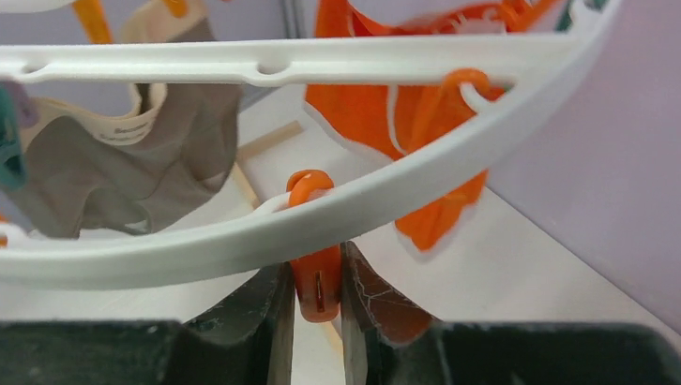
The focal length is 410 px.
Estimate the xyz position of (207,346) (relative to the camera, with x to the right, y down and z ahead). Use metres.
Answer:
(-0.014, 0.016, 0.041)

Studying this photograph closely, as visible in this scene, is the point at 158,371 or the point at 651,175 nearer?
the point at 158,371

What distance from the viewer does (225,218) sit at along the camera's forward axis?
2.067ft

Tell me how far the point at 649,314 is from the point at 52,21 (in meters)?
0.89

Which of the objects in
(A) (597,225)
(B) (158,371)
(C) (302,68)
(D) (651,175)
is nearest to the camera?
(B) (158,371)

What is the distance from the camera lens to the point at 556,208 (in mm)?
567

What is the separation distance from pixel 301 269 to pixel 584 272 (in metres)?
0.59

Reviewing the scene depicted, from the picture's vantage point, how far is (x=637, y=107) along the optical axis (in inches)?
16.22

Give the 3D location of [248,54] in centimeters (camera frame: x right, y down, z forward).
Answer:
(-3.0, -4.4, 13.0)

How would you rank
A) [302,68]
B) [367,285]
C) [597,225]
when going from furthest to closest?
[597,225], [302,68], [367,285]

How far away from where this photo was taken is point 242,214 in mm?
634

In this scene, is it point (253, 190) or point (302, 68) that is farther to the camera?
point (253, 190)

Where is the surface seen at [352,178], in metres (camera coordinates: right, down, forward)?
(0.018, -0.022, 0.660)

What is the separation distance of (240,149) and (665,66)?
0.55 metres

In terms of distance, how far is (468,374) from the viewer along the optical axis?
0.03 metres

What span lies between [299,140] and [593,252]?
47.1 cm

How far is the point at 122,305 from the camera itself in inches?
22.12

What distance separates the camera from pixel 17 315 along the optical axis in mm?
559

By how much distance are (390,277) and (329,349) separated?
5.13 inches

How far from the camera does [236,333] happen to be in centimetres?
6.7

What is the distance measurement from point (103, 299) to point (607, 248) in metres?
0.70

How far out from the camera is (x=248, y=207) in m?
0.64

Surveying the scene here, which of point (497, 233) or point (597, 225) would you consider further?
point (497, 233)
